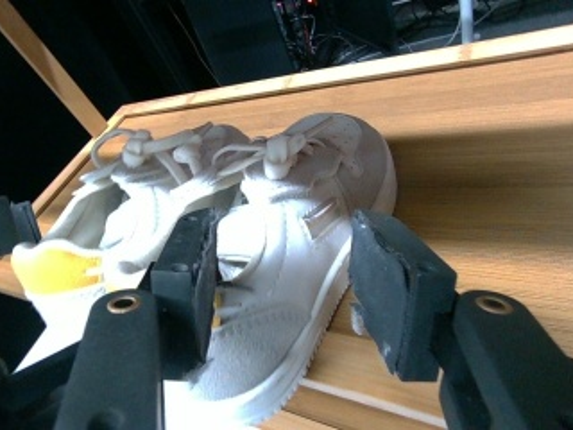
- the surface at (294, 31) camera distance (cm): 184
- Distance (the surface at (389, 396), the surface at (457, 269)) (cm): 6
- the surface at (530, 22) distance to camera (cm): 164
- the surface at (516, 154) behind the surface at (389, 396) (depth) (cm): 6
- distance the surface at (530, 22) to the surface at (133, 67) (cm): 159
